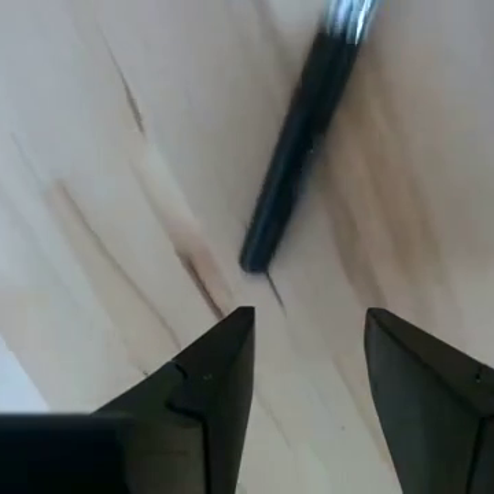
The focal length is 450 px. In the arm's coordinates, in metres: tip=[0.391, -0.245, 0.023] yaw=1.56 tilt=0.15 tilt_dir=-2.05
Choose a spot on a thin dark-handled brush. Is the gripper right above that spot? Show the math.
Thin dark-handled brush: at (294, 151)
Where the gripper would land: (317, 281)
Offset right in the picture ~ -0.007 m
Offset up in the picture ~ 0.040 m
Picture right, in the arm's axes = (cos(yaw), sin(yaw)) = (cos(1.56), sin(1.56)) = (0.011, 1.000)
Picture up, in the arm's axes = (-sin(yaw), cos(yaw)) = (-1.000, 0.011)
Move = offset right * picture right + offset up * picture up = -0.007 * (0.011, 1.000) + 0.040 * (-1.000, 0.011) = (-0.040, -0.007) m
Target = tip + move = (0.391, -0.245) + (-0.040, -0.007) = (0.351, -0.252) m
Length of the move = sqrt((-0.040)**2 + (-0.007)**2) = 0.041 m
Lined up (within 0.02 m)? 0.041 >= 0.02, so no
